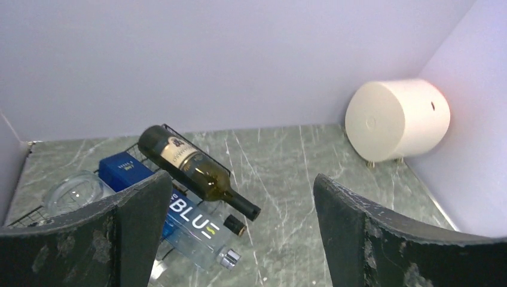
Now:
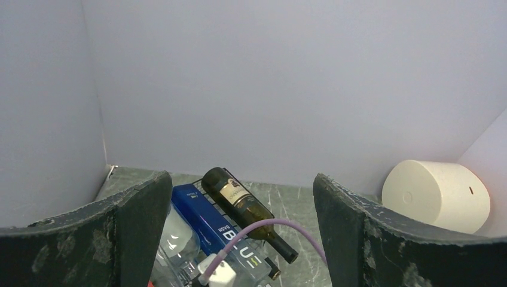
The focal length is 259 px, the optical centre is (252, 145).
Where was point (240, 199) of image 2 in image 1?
[186, 160]
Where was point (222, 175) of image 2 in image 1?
[162, 134]
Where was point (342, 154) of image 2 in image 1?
[300, 85]
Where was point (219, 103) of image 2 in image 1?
[140, 44]
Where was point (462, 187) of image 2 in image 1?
[424, 104]
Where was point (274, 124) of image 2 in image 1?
[216, 61]
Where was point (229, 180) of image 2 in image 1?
[170, 139]
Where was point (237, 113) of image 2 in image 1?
[167, 53]
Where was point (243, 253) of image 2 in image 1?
[196, 223]
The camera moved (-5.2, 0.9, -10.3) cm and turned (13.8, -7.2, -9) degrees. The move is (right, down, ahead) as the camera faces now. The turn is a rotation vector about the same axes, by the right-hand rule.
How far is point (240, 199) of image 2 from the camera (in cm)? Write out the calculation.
Same point in image 1: (186, 160)
Lens distortion: small
Corrected for the turn = (186, 160) rotated by (-13.8, 7.2, 9) degrees = (211, 215)
Parallax in x = 211 - 240 = -29 px
Pixels from centre = 211 - 252 = -41 px
Depth = (focal length · move right - pixels from centre · move ahead) / parallax = (259 · (-5.2) - (-41) · (-10.3)) / (-29) = (-1346.8 - 422.3) / (-29) = -1769.1 / (-29) = 61.0 cm
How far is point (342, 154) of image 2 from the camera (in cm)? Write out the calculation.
Same point in image 1: (300, 85)
Lens distortion: small
Corrected for the turn = (300, 85) rotated by (-13.8, 7.2, 9) degrees = (337, 158)
Parallax in x = 337 - 342 = -5 px, too small to triangulate
Depth ≈ 86.8 cm
